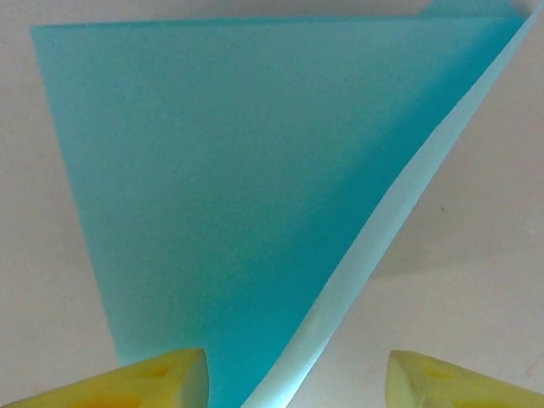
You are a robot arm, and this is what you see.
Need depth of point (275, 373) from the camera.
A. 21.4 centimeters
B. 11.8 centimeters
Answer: B. 11.8 centimeters
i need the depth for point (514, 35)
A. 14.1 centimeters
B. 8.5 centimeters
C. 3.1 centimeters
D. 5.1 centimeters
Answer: B. 8.5 centimeters
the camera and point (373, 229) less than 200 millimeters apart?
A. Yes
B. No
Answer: A. Yes
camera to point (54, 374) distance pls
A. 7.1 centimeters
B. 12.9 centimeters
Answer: B. 12.9 centimeters
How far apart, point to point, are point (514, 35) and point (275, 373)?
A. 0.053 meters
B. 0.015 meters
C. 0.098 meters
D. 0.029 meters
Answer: C. 0.098 meters
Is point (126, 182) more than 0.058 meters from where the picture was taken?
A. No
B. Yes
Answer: B. Yes
